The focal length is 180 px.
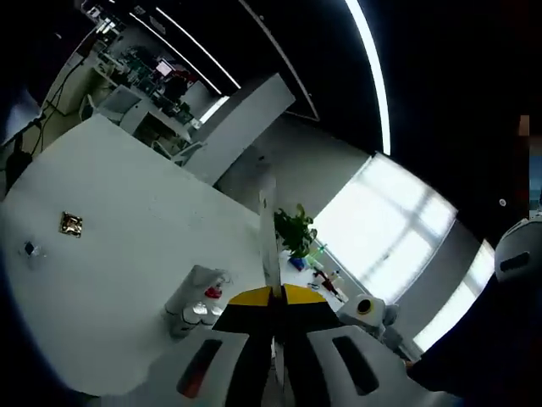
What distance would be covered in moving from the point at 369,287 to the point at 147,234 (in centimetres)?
250.7

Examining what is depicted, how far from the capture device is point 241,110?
9.754 feet

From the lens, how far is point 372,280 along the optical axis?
6.590 feet

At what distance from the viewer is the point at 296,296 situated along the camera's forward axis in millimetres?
91

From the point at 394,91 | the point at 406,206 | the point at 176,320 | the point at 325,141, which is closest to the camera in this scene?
the point at 176,320

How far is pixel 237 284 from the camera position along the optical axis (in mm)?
593

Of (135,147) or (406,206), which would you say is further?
(406,206)

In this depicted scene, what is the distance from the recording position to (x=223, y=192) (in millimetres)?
4160

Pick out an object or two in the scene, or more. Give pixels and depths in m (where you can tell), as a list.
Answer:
- flat sachet (268,229)
- counter (110,212)
- white tube (188,288): 0.250 m

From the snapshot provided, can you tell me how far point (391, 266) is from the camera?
6.339 ft

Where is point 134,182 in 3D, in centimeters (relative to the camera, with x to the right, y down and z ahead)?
(-53.8, -7.9, 53.1)

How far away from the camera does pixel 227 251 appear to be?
0.74 meters

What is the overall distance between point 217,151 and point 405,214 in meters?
3.38

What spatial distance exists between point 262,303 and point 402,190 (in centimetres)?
290.0

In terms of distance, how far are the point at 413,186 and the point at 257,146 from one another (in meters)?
3.52

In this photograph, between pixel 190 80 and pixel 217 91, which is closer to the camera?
pixel 190 80

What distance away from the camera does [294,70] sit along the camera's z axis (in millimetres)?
2439

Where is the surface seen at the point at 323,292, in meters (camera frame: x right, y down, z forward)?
(0.391, 0.699, 1.253)
